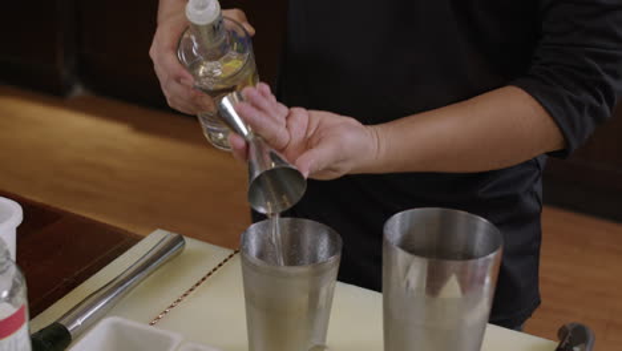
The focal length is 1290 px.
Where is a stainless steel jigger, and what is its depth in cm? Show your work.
Position in the image: (263, 165)
Edge pixels: (225, 96), (289, 208)
Size in pixels = √((289 − 225)² + (208 − 96)²) = 129 px
Physical size ≈ 10.5 cm
Distance from the camera = focal length × physical size / size in pixels = 1290 × 10.5 / 129 = 105.0 cm
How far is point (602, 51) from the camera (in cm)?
117.8
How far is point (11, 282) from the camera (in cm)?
94.7
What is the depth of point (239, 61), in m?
1.243
